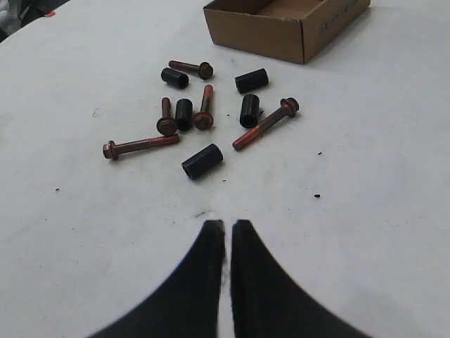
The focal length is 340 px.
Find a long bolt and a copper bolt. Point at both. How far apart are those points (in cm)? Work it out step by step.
Long bolt: at (290, 105), depth ≈ 33.2 cm
Copper bolt: at (204, 120), depth ≈ 34.3 cm
Gap across the image ≈ 8.4 cm
Depth gap = 34.3 − 33.2 = 1.1 cm
Distance = √(gap across the image² + depth gap²) = √(8.4² + 1.1²) = 8.5 cm
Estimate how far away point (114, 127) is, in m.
0.391
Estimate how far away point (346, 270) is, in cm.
22.4
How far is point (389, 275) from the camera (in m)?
0.216
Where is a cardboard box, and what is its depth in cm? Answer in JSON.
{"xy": [283, 29], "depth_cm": 38.2}
